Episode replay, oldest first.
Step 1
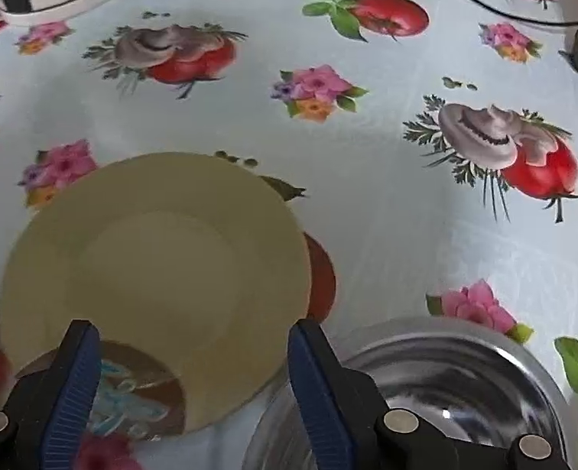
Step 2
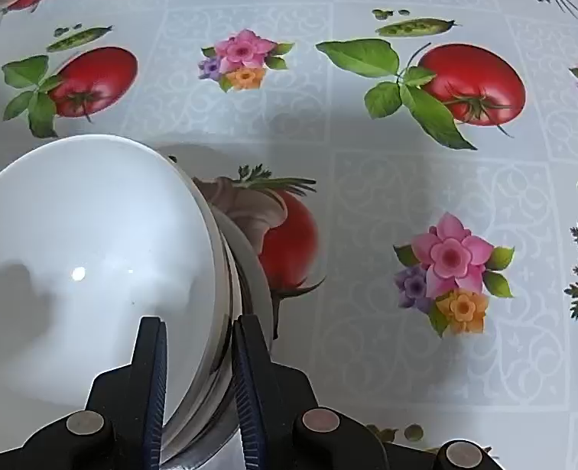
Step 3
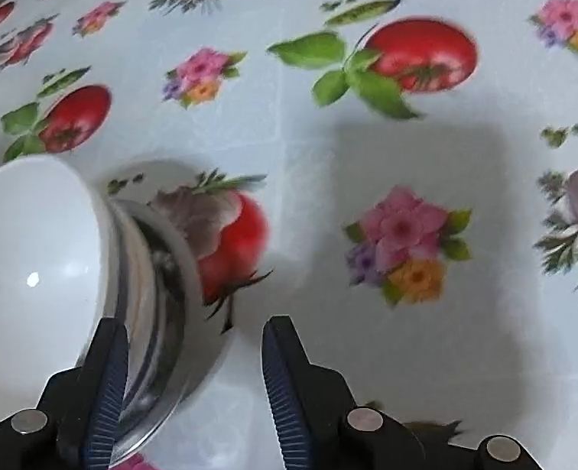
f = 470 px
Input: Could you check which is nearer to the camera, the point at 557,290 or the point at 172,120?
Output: the point at 557,290
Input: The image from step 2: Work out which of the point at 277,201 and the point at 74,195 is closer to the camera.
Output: the point at 74,195
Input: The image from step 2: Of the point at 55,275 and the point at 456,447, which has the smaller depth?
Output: the point at 456,447
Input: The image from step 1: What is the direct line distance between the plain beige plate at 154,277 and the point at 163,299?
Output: 1.3 cm
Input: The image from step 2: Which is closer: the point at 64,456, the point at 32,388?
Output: the point at 64,456
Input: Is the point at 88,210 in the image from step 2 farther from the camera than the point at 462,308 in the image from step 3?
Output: no
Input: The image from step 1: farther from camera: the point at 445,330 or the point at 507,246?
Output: the point at 507,246
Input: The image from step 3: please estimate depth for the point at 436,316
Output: 18.5 cm
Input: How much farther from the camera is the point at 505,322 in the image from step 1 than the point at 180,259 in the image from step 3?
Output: 3.1 cm
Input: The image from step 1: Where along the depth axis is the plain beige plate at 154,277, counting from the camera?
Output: 21.8 cm
